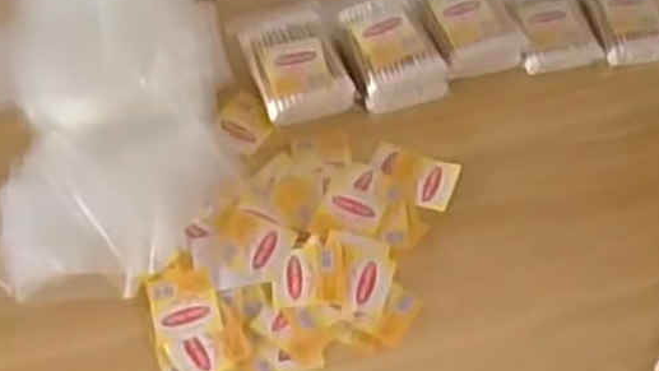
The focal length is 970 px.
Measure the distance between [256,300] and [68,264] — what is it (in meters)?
0.118

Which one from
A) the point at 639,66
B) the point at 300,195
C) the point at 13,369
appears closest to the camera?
the point at 13,369

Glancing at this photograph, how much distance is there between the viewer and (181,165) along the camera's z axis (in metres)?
0.632

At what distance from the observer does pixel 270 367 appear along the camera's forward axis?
0.561 m

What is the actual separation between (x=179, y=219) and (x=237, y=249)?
4.3cm

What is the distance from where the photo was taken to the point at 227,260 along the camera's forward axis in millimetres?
597

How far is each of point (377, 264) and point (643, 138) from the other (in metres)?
0.219

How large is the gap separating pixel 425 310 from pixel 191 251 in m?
0.148

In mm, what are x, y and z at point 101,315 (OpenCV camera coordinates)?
(-137, 78, 584)

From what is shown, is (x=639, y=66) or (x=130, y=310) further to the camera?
(x=639, y=66)

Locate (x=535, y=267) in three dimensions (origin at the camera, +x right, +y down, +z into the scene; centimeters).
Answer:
(12.8, 5.1, 59.8)

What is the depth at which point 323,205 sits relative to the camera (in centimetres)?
61.9

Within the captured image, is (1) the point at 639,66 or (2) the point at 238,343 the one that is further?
(1) the point at 639,66

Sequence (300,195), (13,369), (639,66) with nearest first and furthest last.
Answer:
(13,369) → (300,195) → (639,66)

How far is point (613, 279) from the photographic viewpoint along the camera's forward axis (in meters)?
0.594

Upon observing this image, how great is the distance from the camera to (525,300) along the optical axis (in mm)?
583

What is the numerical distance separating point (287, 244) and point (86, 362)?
138 millimetres

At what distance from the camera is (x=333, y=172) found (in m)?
0.636

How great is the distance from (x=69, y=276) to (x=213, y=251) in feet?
0.287

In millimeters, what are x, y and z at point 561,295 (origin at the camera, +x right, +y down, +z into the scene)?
(141, 67, 586)

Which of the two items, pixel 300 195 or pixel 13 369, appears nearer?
pixel 13 369

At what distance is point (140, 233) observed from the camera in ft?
1.964

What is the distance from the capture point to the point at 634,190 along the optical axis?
64.8 centimetres
